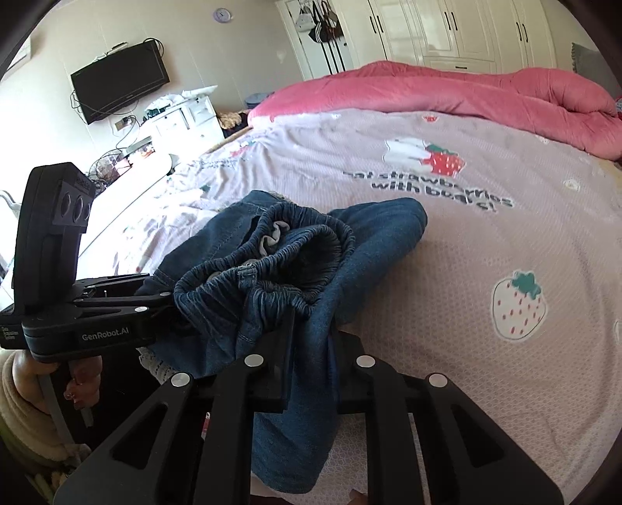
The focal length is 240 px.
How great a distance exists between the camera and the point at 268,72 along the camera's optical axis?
224.0cm

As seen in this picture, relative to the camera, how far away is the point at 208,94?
1413 millimetres

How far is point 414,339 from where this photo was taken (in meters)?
0.153

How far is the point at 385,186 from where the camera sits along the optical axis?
312 millimetres

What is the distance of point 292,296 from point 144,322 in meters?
0.074

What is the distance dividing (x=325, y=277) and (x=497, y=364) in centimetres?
13.8

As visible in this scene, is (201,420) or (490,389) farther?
(490,389)

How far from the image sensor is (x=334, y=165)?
0.403 m

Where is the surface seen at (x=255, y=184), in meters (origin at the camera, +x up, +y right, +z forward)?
(0.142, -0.104, 0.449)

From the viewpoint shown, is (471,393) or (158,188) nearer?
(471,393)

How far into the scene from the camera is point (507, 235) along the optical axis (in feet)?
0.618

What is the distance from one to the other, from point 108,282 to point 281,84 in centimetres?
322.2

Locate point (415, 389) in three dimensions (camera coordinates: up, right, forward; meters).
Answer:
(-0.043, 0.035, 0.063)

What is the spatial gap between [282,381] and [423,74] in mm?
1547

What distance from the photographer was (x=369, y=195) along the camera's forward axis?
0.309 meters

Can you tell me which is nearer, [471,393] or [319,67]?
[471,393]

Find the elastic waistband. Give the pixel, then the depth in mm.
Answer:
(296, 264), 127 mm

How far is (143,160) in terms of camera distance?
1217 millimetres
